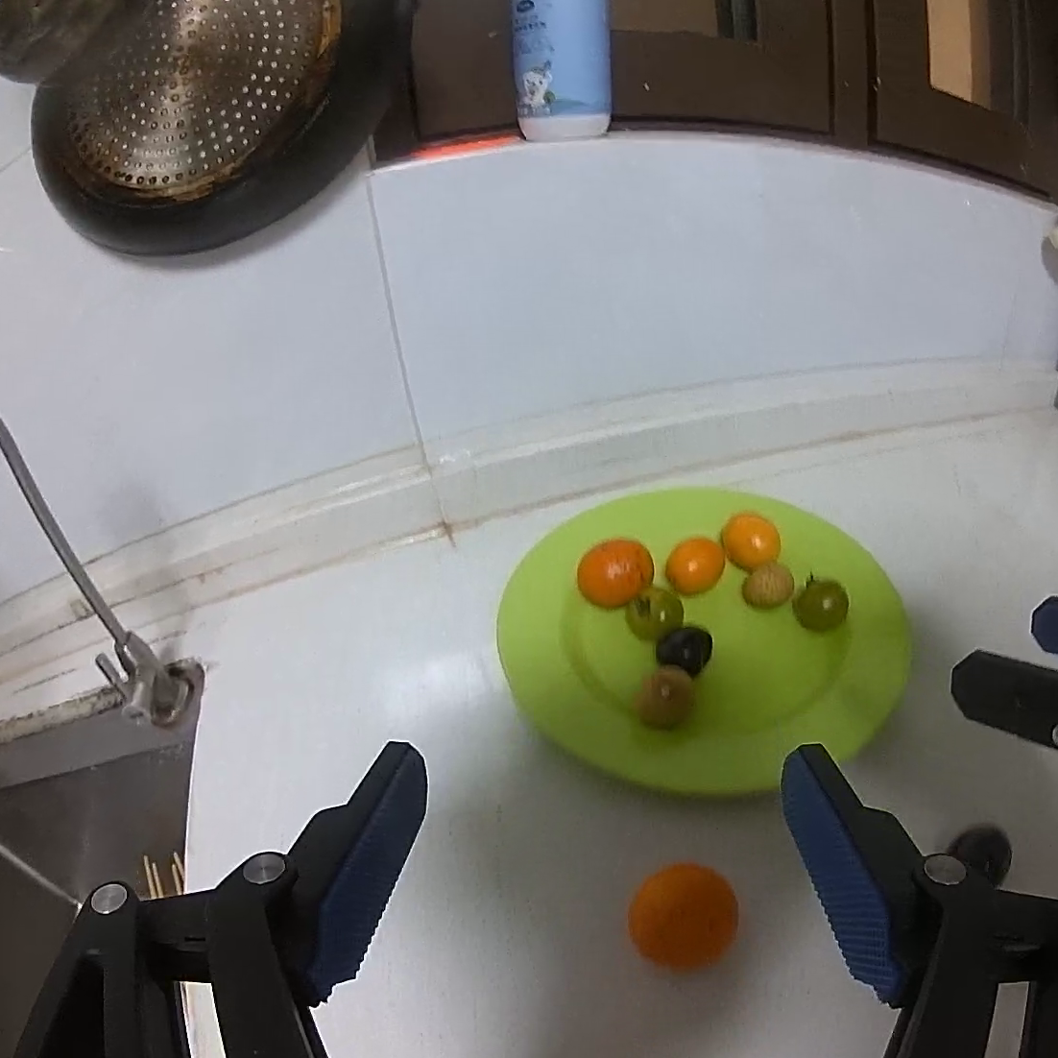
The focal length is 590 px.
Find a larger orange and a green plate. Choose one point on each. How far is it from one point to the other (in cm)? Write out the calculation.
Larger orange: at (618, 567), depth ≈ 30.1 cm
Green plate: at (779, 685), depth ≈ 27.6 cm
Difference across the image ≈ 9.7 cm
Depth difference = 30.1 − 27.6 = 2.5 cm
Total distance = √(difference across the image² + depth difference²) = √(9.7² + 2.5²) = 10.0 cm
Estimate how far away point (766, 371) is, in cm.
41.3
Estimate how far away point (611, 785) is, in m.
0.248
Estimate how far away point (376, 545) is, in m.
0.380
